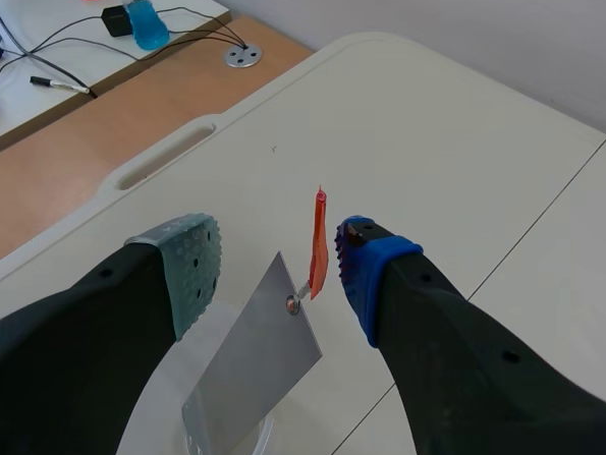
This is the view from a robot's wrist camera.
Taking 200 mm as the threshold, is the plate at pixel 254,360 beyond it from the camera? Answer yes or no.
No
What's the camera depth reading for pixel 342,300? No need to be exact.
272 mm
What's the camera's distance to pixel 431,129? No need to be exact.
344 mm
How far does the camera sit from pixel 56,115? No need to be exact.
749 mm
